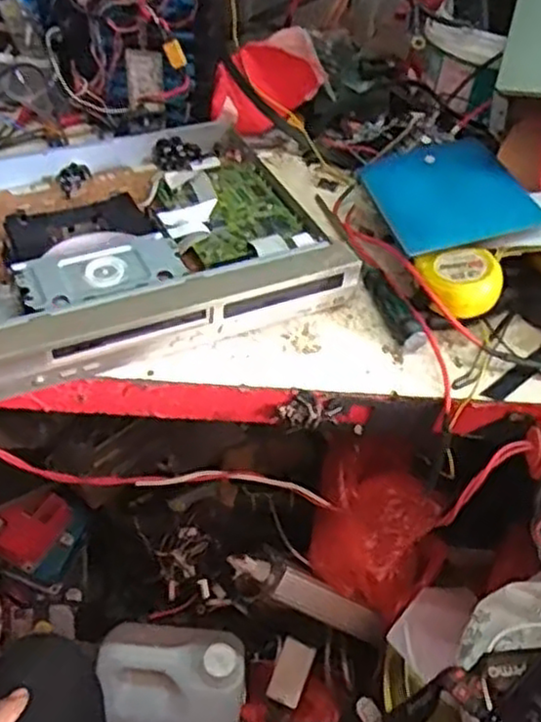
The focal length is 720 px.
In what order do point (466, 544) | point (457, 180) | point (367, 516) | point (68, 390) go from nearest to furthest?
point (68, 390) → point (457, 180) → point (367, 516) → point (466, 544)

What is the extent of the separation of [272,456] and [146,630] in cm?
26.8

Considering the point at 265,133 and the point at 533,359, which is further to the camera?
the point at 265,133

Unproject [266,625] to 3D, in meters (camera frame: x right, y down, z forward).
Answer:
(-0.006, 0.341, 0.928)

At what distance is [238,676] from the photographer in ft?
2.672

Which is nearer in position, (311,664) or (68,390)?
(68,390)

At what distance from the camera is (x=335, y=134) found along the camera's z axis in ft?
2.776

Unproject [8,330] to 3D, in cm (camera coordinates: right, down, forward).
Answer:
(-19.9, -2.3, 54.1)

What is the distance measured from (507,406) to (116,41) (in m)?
0.531

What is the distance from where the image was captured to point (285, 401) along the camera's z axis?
595mm

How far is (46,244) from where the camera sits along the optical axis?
24.98 inches

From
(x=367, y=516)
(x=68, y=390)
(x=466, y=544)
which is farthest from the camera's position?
(x=466, y=544)

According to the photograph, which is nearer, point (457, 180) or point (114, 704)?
point (457, 180)

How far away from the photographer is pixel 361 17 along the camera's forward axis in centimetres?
85.2

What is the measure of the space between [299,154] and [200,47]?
0.163 meters

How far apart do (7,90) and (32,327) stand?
386mm

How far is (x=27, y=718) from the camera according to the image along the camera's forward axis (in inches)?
20.86

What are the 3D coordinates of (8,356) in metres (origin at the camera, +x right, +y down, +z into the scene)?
(-0.194, -0.004, 0.528)

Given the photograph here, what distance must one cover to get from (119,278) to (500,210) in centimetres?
35.3

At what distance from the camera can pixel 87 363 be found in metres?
0.564

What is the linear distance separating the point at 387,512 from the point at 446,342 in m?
0.219

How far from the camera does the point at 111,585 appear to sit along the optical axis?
110.9cm

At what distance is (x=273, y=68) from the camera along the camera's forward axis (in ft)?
2.765
